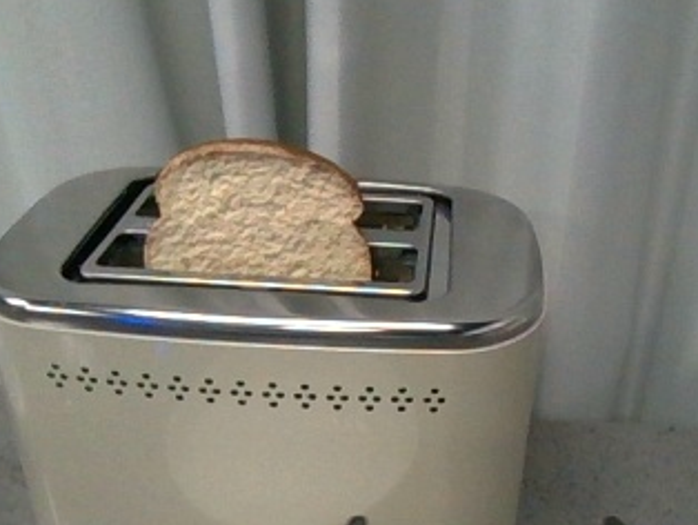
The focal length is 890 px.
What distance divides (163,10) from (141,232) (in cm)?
17.4

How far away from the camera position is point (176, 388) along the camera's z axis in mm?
374

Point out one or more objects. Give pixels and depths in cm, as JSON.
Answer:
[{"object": "toaster", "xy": [272, 432], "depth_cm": 37.9}]

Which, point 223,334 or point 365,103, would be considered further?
point 365,103

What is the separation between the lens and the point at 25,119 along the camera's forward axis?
54.2 centimetres

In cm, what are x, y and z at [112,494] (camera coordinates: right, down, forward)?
(-11.0, 10.8, 41.0)

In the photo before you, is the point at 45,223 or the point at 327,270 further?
the point at 45,223

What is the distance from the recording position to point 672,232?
57.5 cm

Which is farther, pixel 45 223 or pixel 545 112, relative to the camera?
pixel 545 112

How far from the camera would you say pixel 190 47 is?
545 millimetres

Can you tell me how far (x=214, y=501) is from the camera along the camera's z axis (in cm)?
40.2

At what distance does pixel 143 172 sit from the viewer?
487mm

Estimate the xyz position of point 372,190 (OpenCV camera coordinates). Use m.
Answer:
(0.013, -0.038, 0.475)

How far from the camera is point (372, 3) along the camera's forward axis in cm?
52.2

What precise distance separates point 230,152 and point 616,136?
24.7 cm

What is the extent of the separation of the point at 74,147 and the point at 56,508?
0.724 ft

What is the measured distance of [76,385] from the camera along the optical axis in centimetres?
38.1

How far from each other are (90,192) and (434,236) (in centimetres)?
17.9
